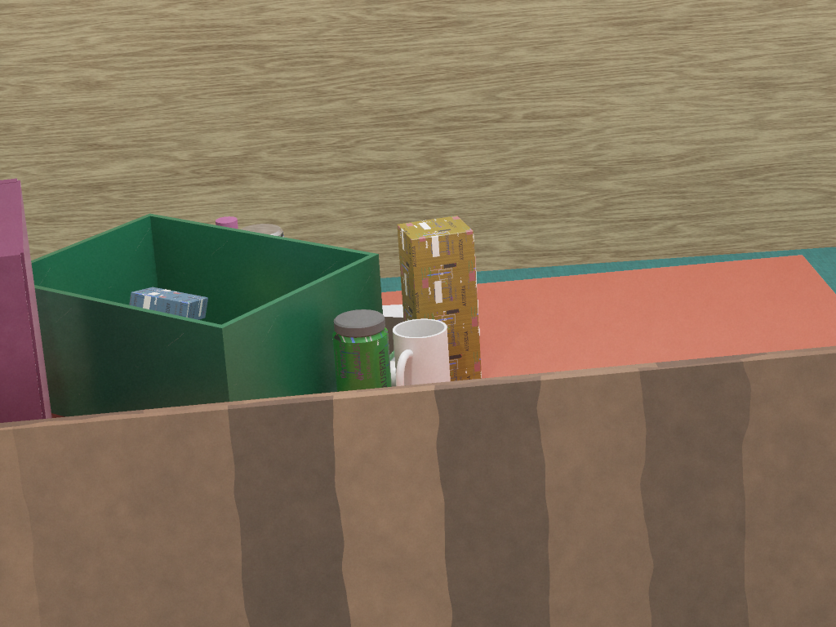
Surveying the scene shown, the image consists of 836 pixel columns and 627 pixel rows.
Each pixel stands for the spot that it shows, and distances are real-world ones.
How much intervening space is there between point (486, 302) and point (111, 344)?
627mm

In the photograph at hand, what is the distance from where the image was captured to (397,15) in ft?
16.70

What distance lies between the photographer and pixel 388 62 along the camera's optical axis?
5128 mm

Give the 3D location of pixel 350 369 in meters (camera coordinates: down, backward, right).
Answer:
(0.068, -2.543, -0.082)

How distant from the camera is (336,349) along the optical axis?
8.360 feet

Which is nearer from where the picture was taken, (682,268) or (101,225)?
(682,268)

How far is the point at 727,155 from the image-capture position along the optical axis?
206.08 inches

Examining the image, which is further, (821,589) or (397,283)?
(397,283)

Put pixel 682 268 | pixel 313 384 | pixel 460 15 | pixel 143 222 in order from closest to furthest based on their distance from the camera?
1. pixel 313 384
2. pixel 143 222
3. pixel 682 268
4. pixel 460 15

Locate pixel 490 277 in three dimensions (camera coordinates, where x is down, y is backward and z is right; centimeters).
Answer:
(-9.0, -526.6, 18.2)

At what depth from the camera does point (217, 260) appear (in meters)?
2.82

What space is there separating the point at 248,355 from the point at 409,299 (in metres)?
0.26

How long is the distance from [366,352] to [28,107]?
2813mm

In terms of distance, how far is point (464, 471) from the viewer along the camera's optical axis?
219.3 cm

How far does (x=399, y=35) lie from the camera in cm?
510.6

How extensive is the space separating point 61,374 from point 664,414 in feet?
2.74

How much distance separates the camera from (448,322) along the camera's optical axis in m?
2.63
